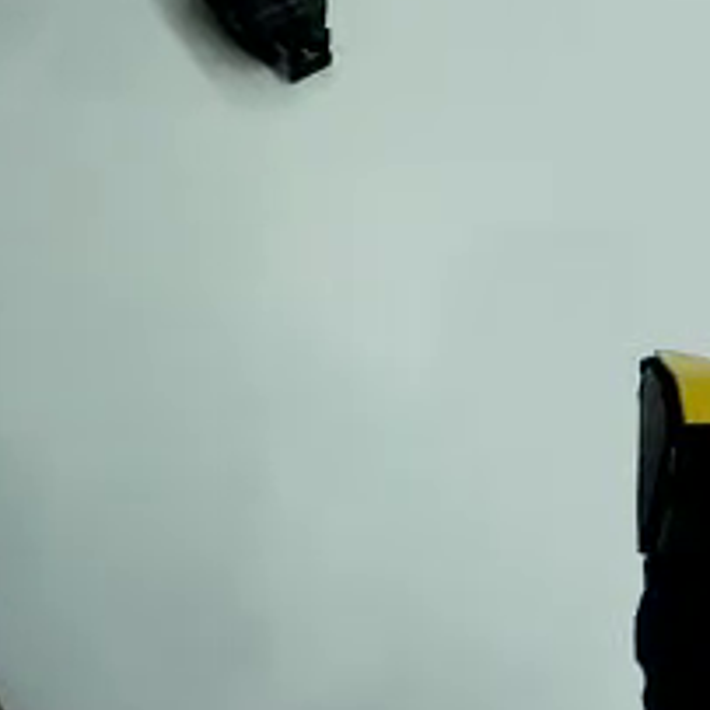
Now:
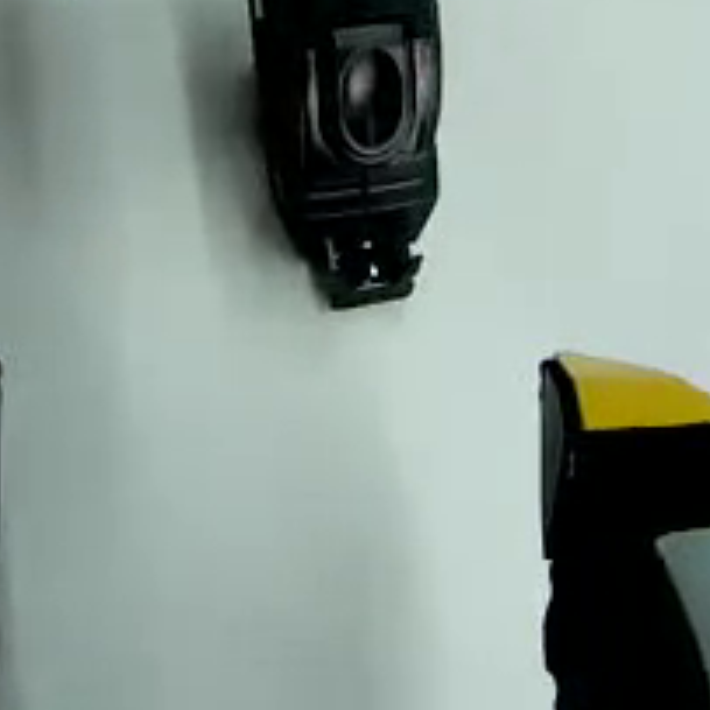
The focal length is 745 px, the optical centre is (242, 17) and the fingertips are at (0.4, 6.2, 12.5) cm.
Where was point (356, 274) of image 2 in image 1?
[297, 56]
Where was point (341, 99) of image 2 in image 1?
out of view
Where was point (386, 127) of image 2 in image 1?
out of view
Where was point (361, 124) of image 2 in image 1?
out of view
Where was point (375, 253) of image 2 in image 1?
[303, 42]
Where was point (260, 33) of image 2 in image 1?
out of view
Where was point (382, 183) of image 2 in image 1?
out of view
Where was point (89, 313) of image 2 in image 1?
[146, 128]
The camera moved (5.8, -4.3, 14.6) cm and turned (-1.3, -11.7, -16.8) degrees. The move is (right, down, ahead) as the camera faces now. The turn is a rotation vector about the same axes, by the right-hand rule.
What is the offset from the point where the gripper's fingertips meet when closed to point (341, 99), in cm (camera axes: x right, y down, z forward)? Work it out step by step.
In image 1: out of view, so can't triangulate
Depth by eye ≈ 18.0 cm
Right of the camera = (x − centre x) × depth / focal length = (341 − 242) × 18.0 / 745 = 2.4 cm
Down from the camera = (y − centre y) × depth / focal length = (99 − 17) × 18.0 / 745 = 2.0 cm
From the fingertips = (right, down, depth) − fingertips = (2.4, 2.0, 18.0) − (0.4, 6.2, 12.5) = (2.0, -4.2, 5.5) cm
Is that point where the fingertips would close? no
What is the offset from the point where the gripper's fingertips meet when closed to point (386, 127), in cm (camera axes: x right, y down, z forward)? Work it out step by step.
In image 1: out of view, so can't triangulate
Depth by eye ≈ 18.2 cm
Right of the camera = (x − centre x) × depth / focal length = (386 − 242) × 18.2 / 745 = 3.5 cm
Down from the camera = (y − centre y) × depth / focal length = (127 − 17) × 18.2 / 745 = 2.7 cm
From the fingertips = (right, down, depth) − fingertips = (3.5, 2.7, 18.2) − (0.4, 6.2, 12.5) = (3.1, -3.5, 5.7) cm
Is that point where the fingertips would close? no
